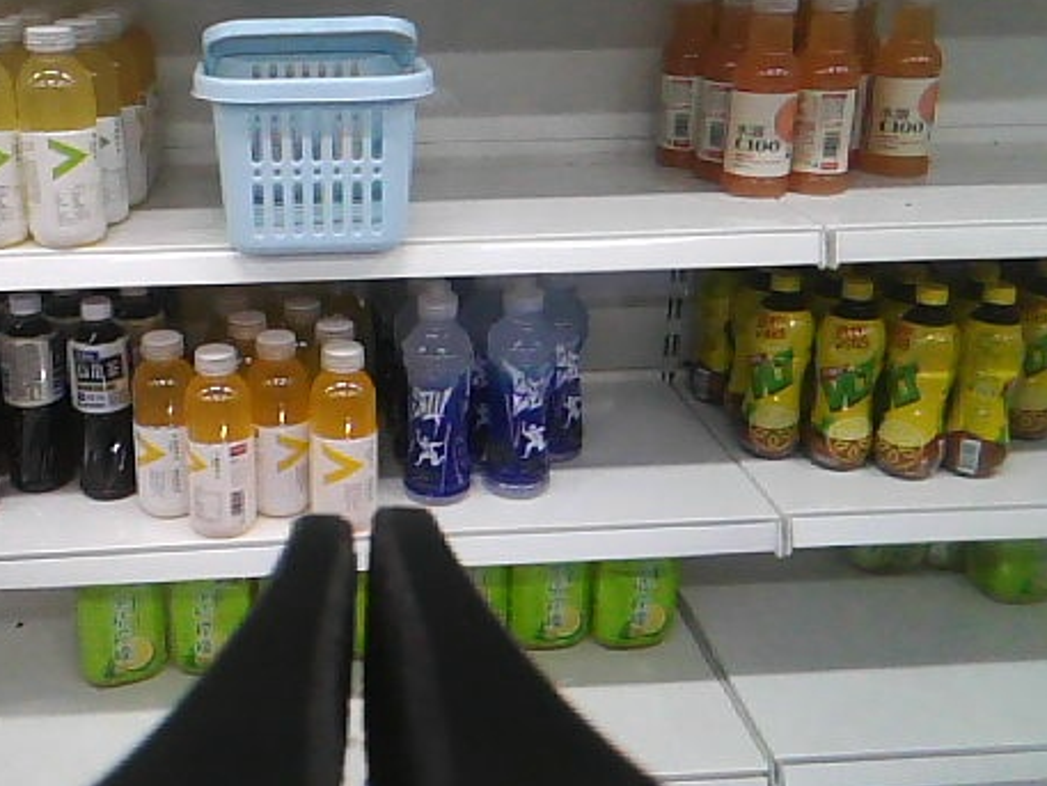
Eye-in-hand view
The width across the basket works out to 16.2 cm.
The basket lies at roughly 89.0 cm from the camera.
